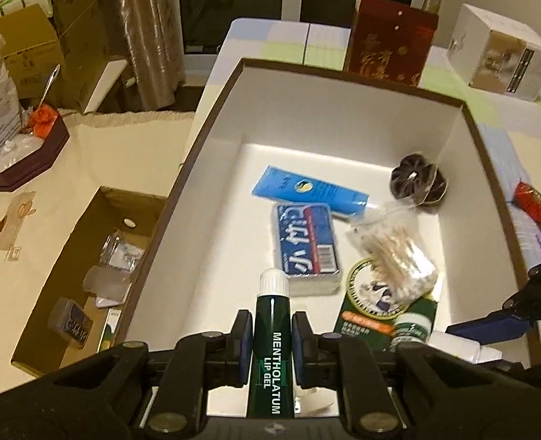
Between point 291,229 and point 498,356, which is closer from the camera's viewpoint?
point 498,356

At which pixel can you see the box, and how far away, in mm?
(471, 122), 312 mm

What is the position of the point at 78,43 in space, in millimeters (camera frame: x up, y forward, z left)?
(554, 916, 600)

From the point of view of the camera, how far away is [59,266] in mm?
488

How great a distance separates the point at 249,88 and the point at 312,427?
35.7 cm

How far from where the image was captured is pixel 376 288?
0.32 metres

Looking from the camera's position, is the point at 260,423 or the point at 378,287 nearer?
the point at 260,423

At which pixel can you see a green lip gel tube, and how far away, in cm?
(273,334), 13.1 cm

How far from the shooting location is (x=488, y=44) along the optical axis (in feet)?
1.65

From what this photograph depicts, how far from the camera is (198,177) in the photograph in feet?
0.89

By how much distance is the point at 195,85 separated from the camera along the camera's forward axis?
1.80 m

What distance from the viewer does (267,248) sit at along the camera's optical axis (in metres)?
0.34

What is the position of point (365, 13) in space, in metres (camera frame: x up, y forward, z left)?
(0.256, 0.383, -0.116)

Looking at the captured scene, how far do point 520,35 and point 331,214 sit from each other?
57.4 cm

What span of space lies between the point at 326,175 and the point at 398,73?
0.19 m

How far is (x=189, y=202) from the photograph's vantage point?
25.8cm

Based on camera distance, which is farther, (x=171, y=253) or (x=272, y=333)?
(x=171, y=253)

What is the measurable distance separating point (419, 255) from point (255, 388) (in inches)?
9.60

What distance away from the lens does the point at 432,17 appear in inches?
14.40
